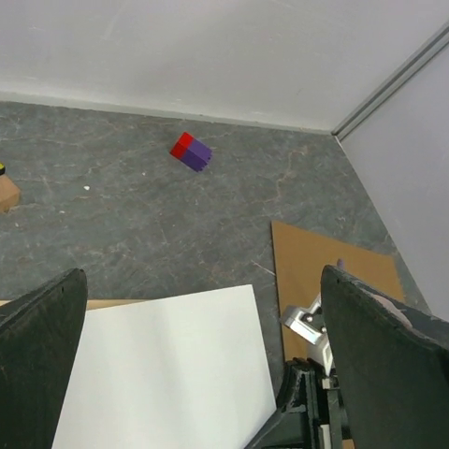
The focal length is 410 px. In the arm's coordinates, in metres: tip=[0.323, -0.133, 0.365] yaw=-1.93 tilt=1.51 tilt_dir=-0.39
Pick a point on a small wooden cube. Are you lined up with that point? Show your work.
Small wooden cube: pixel (1, 191)
Spot straight below the gripper: (48, 427)
Error right in the image: about -0.112 m
Error up in the image: about 0.239 m
Image right, in the arm's axes = (cos(yaw), sin(yaw)) = (cos(-1.93), sin(-1.93)) = (-0.352, -0.936)
Image up, in the arm's axes = (-sin(yaw), cos(yaw)) = (0.936, -0.352)
Move = error right * image right + error up * image up = -0.112 * (-0.352, -0.936) + 0.239 * (0.936, -0.352) = (0.263, 0.021) m
New position = tip + move = (0.323, -0.133) + (0.263, 0.021) = (0.586, -0.112) m
Length of the move = sqrt(0.263^2 + 0.021^2) = 0.264 m
Lined up (within 0.02 m)? 0.264 >= 0.02, so no
